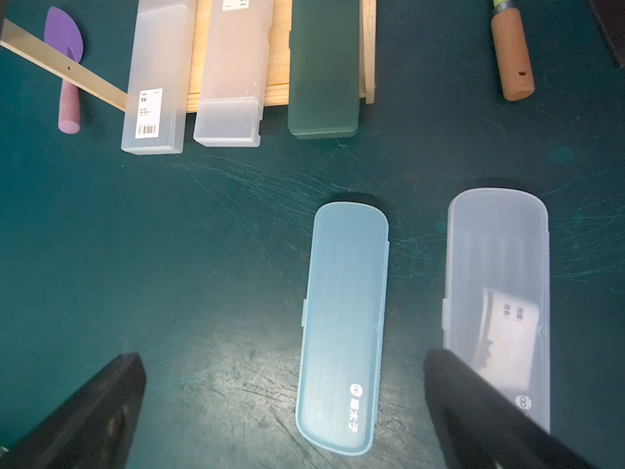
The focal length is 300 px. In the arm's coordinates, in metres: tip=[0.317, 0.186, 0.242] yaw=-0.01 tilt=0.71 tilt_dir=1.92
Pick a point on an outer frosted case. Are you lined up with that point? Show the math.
Outer frosted case: pixel (156, 72)
Going straight down, the gripper lands at: (340, 302)
Gap right in the image ≈ -0.206 m
Gap up in the image ≈ 0.243 m
Image right, in the arm's axes = (cos(yaw), sin(yaw)) = (cos(-0.01), sin(-0.01)) = (1.000, -0.010)
Image up, in the arm's axes = (-sin(yaw), cos(yaw)) = (0.010, 1.000)
Move = gap right × image right + gap up × image up = -0.206 × (1.000, -0.010) + 0.243 × (0.010, 1.000) = (-0.204, 0.245) m
Goal = tip + move = (0.317, 0.186) + (-0.204, 0.245) = (0.113, 0.431) m
Length of the move = √((-0.204)² + 0.245²) = 0.319 m
Lined up (within 0.02 m)? 0.319 ≥ 0.02, so no
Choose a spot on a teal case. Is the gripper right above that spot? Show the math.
Teal case: pixel (343, 325)
Going straight down, the gripper lands at: (340, 302)
Gap right in the image ≈ 0.002 m
Gap up in the image ≈ -0.020 m
Image right, in the arm's axes = (cos(yaw), sin(yaw)) = (cos(-0.01), sin(-0.01)) = (1.000, -0.010)
Image up, in the arm's axes = (-sin(yaw), cos(yaw)) = (0.010, 1.000)
Move = gap right × image right + gap up × image up = 0.002 × (1.000, -0.010) + (-0.020) × (0.010, 1.000) = (0.002, -0.020) m
Goal = tip + move = (0.317, 0.186) + (0.002, -0.020) = (0.319, 0.166) m
Length of the move = √(0.002² + (-0.020)²) = 0.02010 m
Lined up (within 0.02 m)? 0.02010 ≥ 0.02, so no
